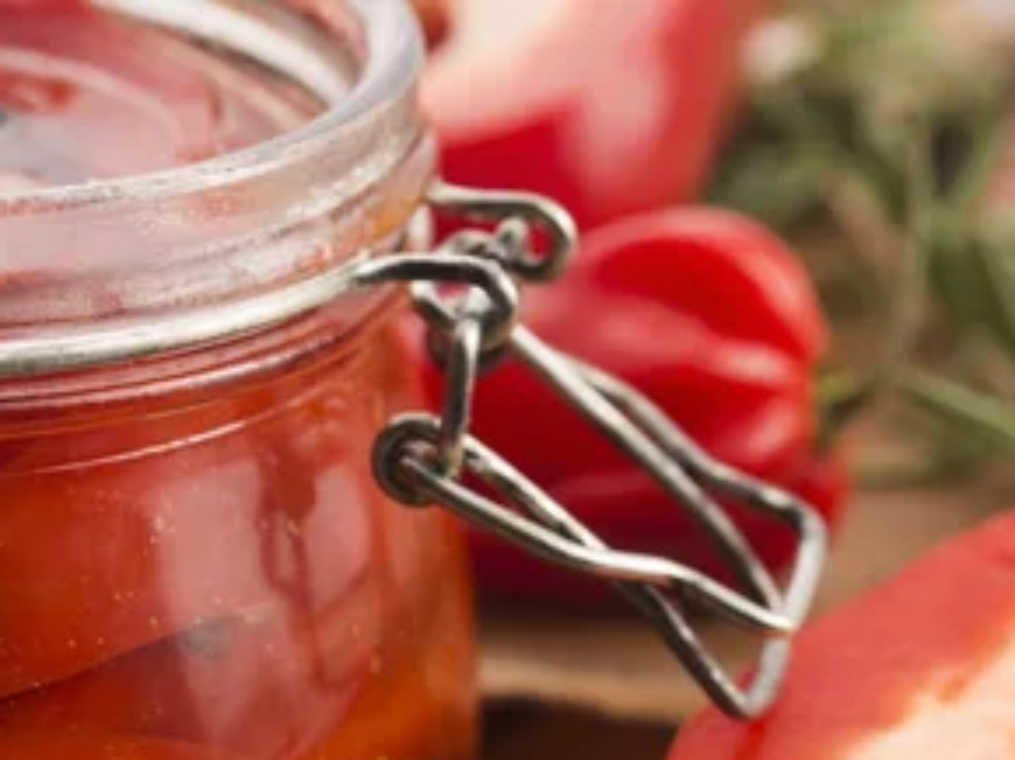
[request] Seen from the camera, which is farther off, point [341, 562] or the blurred red pepper in background seen at [684, 358]?
[reply] Looks like the blurred red pepper in background seen at [684, 358].
[request] Would point [530, 719] be farther from the viewpoint than point [232, 394]? (yes/no)
[reply] yes
[request] Is point [15, 614] less than 0.2 m out from the lens? (yes/no)
[reply] no
[request] Can you estimate how far point [530, 719] is from the blurred red pepper in background seen at [684, 358]? Roughly is fine.
[reply] Approximately 0.05 m.
[request] Tell me the distance between point [341, 562] and point [15, 614]. Roughly is fine.
[reply] I'd say 0.03 m.
